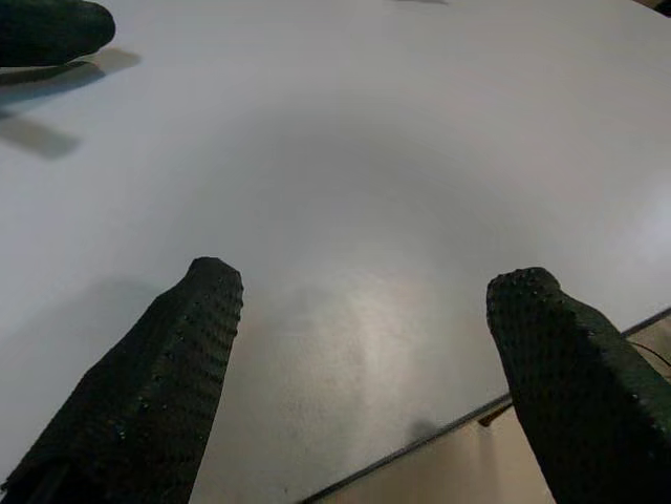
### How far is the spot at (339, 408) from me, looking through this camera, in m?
0.118

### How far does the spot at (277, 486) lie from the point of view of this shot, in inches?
4.0

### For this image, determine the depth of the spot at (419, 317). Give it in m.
0.143

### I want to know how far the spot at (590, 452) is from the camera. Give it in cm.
6.2

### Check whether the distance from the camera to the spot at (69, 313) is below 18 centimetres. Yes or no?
yes

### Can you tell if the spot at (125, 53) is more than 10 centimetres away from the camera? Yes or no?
yes

